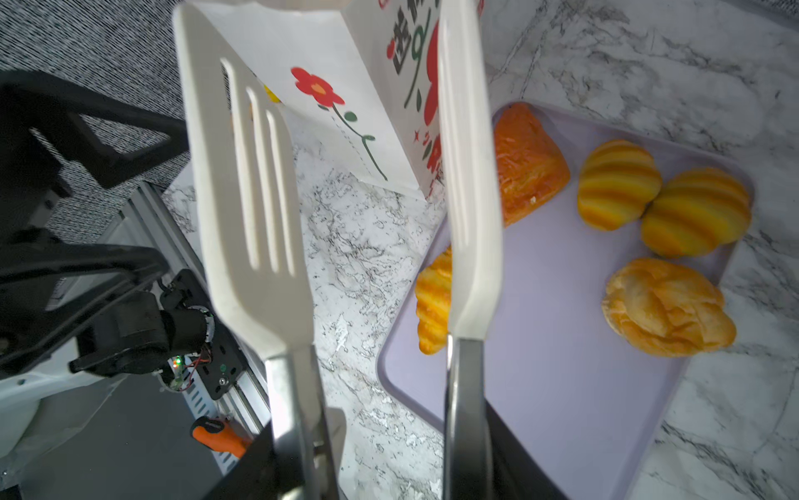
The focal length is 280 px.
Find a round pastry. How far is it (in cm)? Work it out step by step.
Pixel: (661, 304)
Endpoints: (658, 356), (683, 266)
Span in pixels = sqrt((683 - 658)**2 + (356 - 266)**2) = 93 px
True span ~ 7.9 cm
Depth = focal length * true span / span in pixels = 280 * 7.9 / 93 = 23.8 cm
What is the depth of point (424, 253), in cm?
36.4
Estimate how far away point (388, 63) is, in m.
0.175
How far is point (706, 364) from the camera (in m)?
0.270
